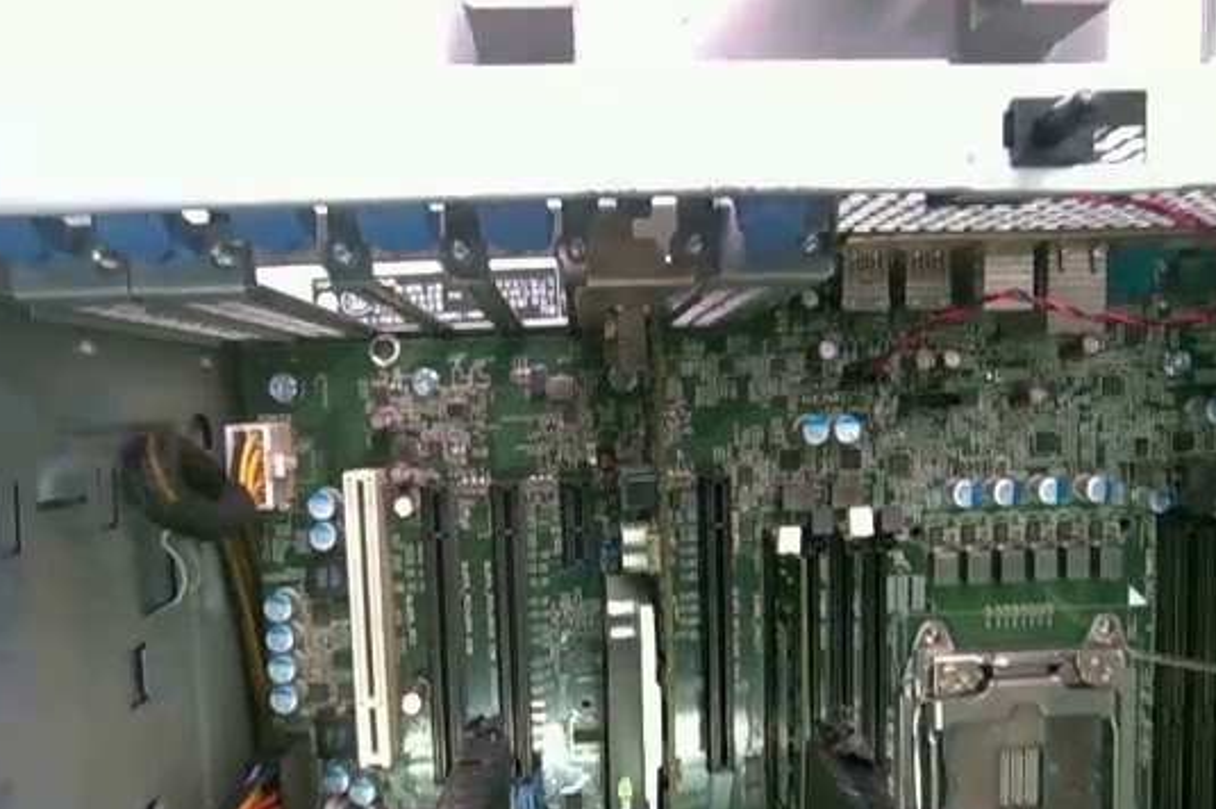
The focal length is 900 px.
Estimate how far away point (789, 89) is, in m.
0.115
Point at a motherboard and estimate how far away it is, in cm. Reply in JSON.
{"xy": [651, 546], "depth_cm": 20.1}
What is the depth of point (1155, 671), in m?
0.280
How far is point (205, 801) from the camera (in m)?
0.239
